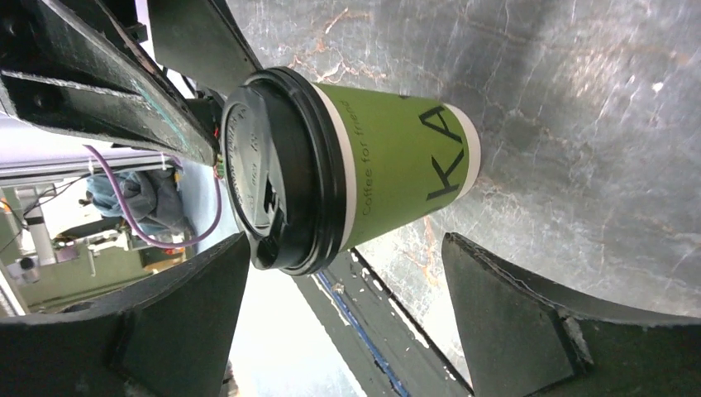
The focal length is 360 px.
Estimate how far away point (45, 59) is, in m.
0.142
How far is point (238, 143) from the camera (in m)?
0.157
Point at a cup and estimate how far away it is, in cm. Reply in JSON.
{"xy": [351, 159], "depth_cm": 13.5}
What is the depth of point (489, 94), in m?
0.186
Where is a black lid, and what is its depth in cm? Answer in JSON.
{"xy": [285, 179], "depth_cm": 12.4}
